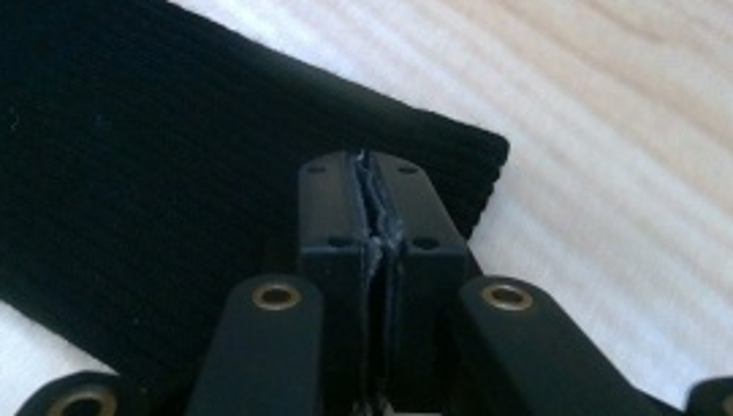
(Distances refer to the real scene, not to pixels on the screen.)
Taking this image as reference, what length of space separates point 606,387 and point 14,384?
0.305ft

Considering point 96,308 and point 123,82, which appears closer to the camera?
point 96,308

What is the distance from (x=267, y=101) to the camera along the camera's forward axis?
11.3cm

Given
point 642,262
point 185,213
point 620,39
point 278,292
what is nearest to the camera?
point 278,292

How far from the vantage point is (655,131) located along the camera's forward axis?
134 millimetres

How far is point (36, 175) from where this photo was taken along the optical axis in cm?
9.8

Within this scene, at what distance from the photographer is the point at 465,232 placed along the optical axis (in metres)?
0.111

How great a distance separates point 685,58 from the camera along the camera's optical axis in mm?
143

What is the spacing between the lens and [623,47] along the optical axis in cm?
14.2

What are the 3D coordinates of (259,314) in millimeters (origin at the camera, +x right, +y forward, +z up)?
(-12, 67, -12)

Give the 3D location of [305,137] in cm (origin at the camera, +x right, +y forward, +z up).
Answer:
(-1.2, 10.8, 1.3)

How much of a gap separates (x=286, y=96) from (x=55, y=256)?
51mm

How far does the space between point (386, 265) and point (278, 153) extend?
3.6 centimetres

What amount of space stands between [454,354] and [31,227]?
7.1 centimetres

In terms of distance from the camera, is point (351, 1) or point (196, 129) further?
point (351, 1)

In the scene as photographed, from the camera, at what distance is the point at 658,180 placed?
5.09 inches

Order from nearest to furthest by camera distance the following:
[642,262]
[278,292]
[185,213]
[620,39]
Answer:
1. [278,292]
2. [185,213]
3. [642,262]
4. [620,39]

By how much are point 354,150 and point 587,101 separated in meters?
0.060

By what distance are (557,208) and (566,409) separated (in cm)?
7.3

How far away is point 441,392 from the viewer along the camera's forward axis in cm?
7.9

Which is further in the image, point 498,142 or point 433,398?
point 498,142

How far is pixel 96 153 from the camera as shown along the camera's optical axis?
10.2 cm

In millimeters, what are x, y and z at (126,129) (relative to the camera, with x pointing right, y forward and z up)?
(-45, 106, 15)
